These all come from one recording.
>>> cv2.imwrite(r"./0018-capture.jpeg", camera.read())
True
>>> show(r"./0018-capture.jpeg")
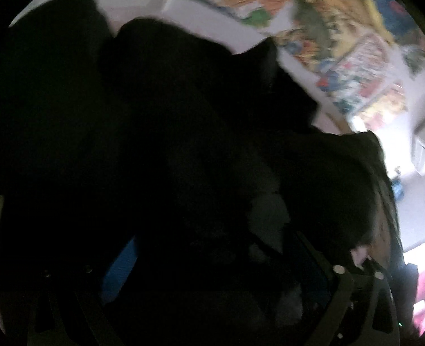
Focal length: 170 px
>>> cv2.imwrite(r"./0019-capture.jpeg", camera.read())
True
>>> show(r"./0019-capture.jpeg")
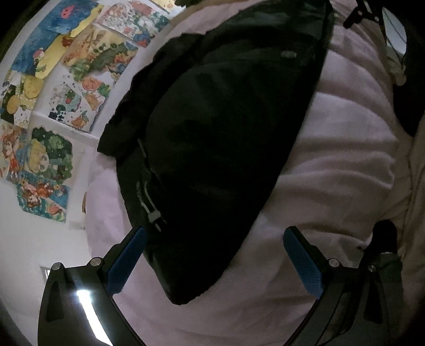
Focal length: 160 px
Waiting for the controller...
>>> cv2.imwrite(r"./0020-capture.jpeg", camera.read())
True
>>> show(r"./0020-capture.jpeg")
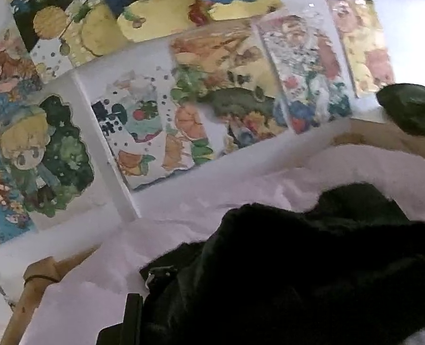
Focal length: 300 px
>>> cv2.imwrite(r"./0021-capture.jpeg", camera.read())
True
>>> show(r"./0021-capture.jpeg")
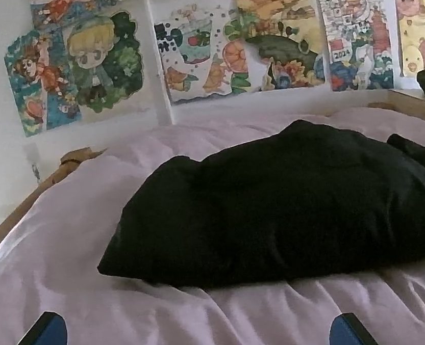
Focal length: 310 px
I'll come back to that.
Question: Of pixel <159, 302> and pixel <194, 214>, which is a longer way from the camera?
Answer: Pixel <194, 214> is further.

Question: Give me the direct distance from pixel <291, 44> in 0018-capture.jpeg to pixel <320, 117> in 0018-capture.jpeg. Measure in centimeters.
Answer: Roughly 25.2 cm in a straight line.

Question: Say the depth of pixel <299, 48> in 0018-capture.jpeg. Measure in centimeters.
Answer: Maybe 37.7 cm.

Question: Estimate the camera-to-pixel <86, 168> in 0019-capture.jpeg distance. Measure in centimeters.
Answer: Close to 63.8 cm.

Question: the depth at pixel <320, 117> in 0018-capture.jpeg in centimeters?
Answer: About 45.4 cm from the camera.

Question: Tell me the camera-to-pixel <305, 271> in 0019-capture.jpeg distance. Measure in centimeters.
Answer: The camera is 6.8 cm from pixel <305, 271> in 0019-capture.jpeg.

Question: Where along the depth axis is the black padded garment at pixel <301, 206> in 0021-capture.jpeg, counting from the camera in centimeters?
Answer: Looks like 32.0 cm.

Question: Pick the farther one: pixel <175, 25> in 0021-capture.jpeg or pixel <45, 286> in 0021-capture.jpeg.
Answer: Pixel <175, 25> in 0021-capture.jpeg is the farther one.

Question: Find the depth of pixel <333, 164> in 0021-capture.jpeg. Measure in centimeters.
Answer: Looks like 36.4 cm.

